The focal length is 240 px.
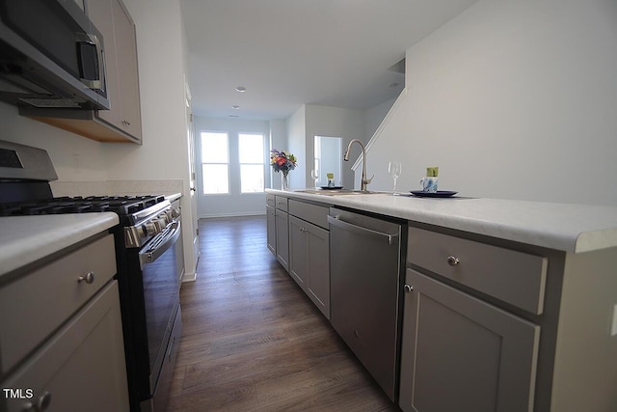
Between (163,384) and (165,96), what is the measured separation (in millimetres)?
2320

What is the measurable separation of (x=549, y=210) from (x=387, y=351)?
0.81 metres

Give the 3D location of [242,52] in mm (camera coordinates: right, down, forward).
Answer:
(-925, -2147, 3400)

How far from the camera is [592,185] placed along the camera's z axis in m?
1.84

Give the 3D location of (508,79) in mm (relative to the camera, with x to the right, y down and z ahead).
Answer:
(1900, -1200, 2307)

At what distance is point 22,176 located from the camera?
113 centimetres

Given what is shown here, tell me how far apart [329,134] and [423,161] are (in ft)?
10.5

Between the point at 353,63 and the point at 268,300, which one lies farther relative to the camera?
the point at 353,63

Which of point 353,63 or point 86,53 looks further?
point 353,63

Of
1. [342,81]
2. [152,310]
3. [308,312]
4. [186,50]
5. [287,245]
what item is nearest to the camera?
[152,310]

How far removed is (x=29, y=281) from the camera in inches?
17.9

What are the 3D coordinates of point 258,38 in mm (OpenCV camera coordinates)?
(-626, -2116, 3062)

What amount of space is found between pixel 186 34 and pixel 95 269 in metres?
3.26

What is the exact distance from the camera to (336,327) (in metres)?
1.50

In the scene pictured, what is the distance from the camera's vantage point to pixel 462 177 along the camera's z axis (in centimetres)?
279

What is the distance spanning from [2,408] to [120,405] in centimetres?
56

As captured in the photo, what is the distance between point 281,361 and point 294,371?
0.36 feet

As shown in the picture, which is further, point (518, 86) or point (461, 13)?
point (461, 13)

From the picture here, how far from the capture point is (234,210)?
7.09 m

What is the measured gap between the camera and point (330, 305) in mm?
1574

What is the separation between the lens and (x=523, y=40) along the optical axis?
2170mm

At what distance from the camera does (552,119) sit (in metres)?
2.02

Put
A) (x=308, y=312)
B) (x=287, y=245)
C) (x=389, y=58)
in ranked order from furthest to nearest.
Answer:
(x=389, y=58) → (x=287, y=245) → (x=308, y=312)
